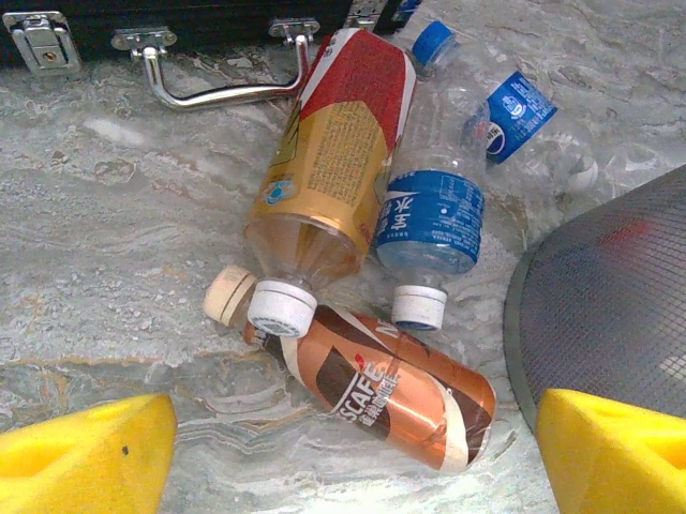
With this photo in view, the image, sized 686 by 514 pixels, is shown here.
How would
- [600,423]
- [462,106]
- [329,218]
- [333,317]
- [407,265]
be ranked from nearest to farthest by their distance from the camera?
[600,423] < [329,218] < [333,317] < [407,265] < [462,106]

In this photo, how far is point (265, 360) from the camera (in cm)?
24.8

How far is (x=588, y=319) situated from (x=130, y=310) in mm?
258

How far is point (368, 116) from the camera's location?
22.7cm

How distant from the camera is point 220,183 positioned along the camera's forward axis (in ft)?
0.874

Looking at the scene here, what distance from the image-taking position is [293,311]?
0.190 meters

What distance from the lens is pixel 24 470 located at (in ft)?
0.229

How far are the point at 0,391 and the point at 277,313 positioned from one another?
0.477 ft

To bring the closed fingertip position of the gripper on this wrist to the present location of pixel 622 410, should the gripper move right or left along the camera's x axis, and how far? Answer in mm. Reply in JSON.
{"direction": "right", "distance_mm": 50}

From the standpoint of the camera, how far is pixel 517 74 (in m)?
0.300

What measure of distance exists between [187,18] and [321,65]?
0.084 m

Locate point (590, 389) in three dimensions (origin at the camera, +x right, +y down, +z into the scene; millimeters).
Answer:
(138, 75, 238)

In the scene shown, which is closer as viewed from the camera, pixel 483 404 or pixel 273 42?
pixel 483 404

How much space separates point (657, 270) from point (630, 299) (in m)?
0.020

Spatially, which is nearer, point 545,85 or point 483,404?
point 483,404

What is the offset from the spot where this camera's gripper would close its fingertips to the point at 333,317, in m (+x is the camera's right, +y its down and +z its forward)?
(-0.009, -0.003, 0.131)

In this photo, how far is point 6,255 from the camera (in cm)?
21.9

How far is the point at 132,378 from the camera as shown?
22.3 cm

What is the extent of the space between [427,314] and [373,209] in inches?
2.65

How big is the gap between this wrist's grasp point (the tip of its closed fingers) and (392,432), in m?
0.131

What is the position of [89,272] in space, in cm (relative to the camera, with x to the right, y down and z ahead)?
(-14.2, 0.8, 22.9)

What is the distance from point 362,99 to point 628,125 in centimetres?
33.1

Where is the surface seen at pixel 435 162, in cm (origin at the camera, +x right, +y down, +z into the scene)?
(5.3, -5.7, 25.3)

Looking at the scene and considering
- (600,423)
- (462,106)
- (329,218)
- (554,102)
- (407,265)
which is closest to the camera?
(600,423)

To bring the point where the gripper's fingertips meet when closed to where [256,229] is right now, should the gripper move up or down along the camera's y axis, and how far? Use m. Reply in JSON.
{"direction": "up", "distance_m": 0.049}

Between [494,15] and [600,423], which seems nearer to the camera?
[600,423]

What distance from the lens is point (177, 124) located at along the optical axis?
0.266 meters
